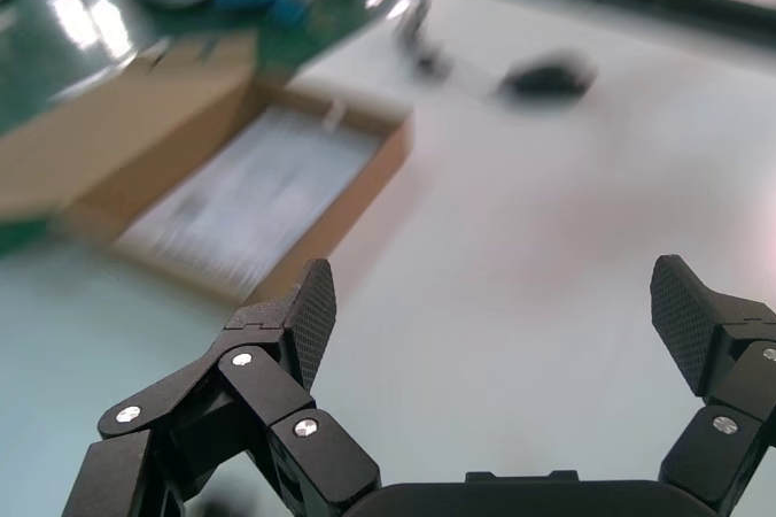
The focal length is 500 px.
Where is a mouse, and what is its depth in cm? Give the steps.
Location: (555, 77)
Endpoints: (505, 75), (595, 75)
Apparent size = 595 - 505 = 90 px
Actual size ≈ 11.1 cm
Distance = focal length × actual size / apparent size = 500 × 11.1 / 90 = 61.7 cm
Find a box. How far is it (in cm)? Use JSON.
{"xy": [113, 160], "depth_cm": 41.8}
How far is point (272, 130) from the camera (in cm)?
51.5
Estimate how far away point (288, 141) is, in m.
0.50
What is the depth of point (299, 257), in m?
0.39
